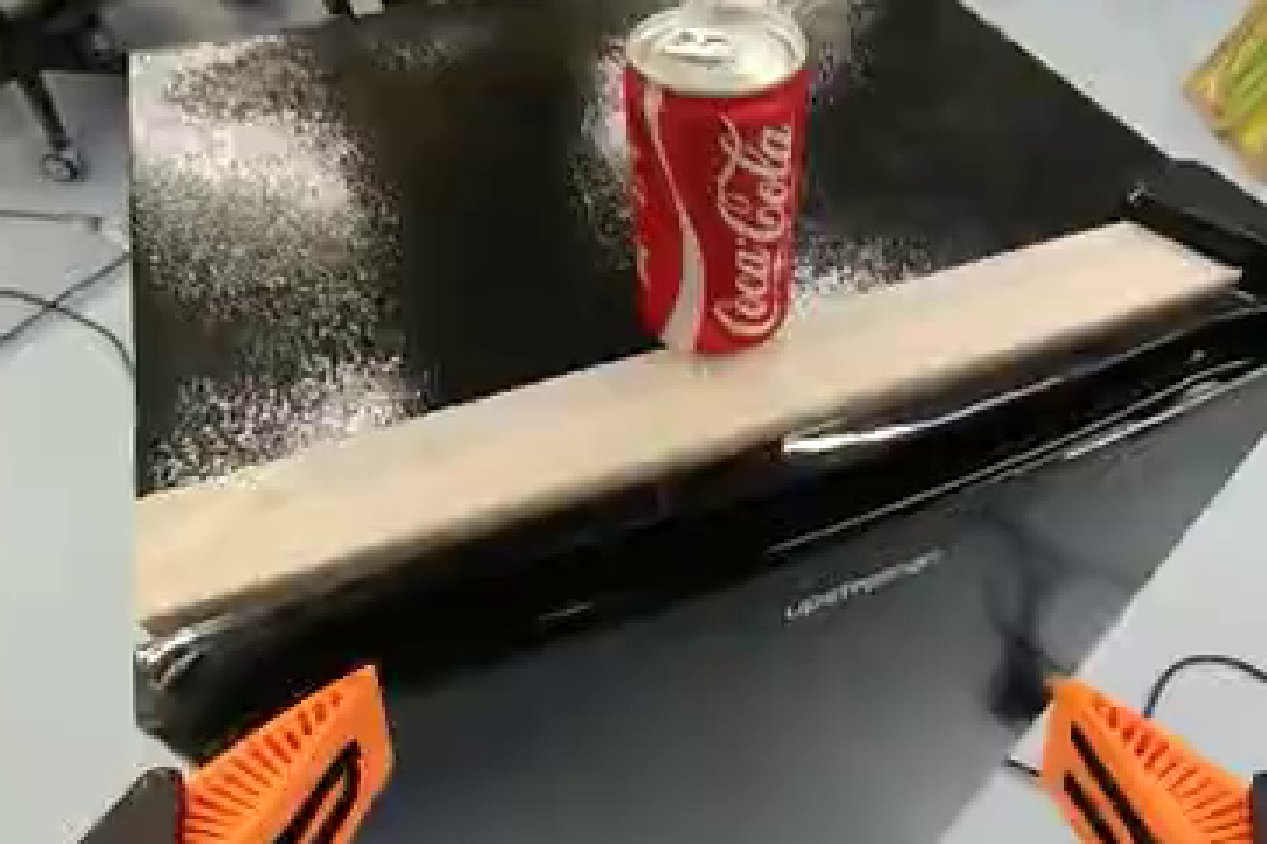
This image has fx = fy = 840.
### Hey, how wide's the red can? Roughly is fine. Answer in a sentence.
For the red can, the width is 56 mm.

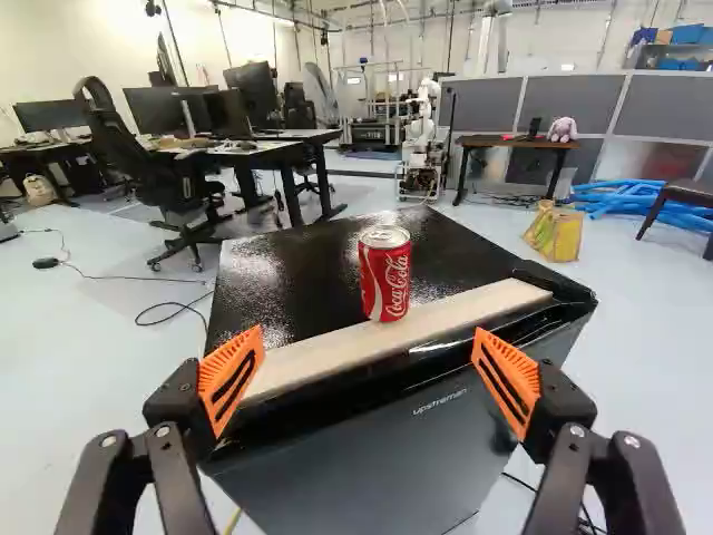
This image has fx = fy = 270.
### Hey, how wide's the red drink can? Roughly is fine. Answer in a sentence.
For the red drink can, the width is 54 mm.

